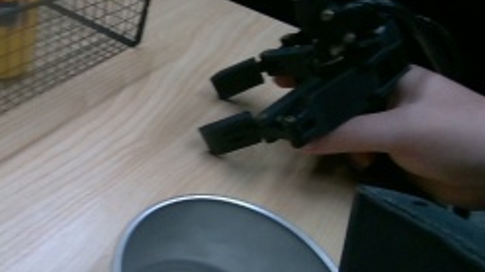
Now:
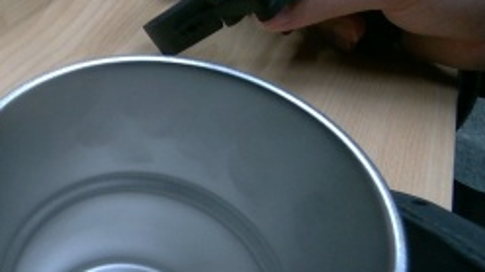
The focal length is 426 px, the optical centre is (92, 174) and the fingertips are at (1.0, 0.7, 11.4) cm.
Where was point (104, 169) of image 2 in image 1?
[178, 256]
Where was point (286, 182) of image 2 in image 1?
out of view
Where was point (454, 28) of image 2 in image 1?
[441, 176]
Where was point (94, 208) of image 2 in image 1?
out of view
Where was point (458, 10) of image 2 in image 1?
[443, 165]
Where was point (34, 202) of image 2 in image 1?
out of view
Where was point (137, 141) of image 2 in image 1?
[203, 243]
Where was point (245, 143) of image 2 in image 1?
[273, 258]
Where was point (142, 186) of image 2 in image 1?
[201, 271]
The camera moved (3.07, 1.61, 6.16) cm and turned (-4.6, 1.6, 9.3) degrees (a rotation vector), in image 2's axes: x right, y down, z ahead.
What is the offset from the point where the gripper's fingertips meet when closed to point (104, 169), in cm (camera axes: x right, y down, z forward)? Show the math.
In image 1: (178, 256)
Lens distortion: small
With the camera's turn undone = (178, 256) rotated by (4.6, -1.6, -9.3) degrees = (174, 207)
Parallax in x = 174 - 104 = 70 px
Pixels from centre = 174 - 92 = 82 px
Depth = (focal length * move right - pixels from centre * move ahead) / parallax = (426 * 3.07 - 82 * 6.16) / 70 = (1307.82 - 505.12) / 70 = 802.7 / 70 = 11.5 cm
Right of the camera = (x - centre x) * depth / focal length = (104 - 92) * 11.5 / 426 = 0.3 cm
Down from the camera = (y - centre y) * depth / focal length = (169 - 174) * 11.5 / 426 = -0.1 cm
Offset = (right, down, depth) - fingertips = (0.3, -0.1, 11.5) - (1.0, 0.7, 11.4) = (-0.7, -0.8, 0.1) cm
Between the fingers? yes
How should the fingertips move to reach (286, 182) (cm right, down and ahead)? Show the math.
In image 1: out of view, so can't triangulate
Depth by eye: about 10.0 cm
Right of the camera = (x - centre x) * depth / focal length = (286 - 92) * 10.0 / 426 = 4.6 cm
Down from the camera = (y - centre y) * depth / focal length = (182 - 174) * 10.0 / 426 = 0.2 cm
Offset = (right, down, depth) - fingertips = (4.6, 0.2, 10.0) - (1.0, 0.7, 11.4) = (3.6, -0.5, -1.4) cm
Between the fingers? maybe
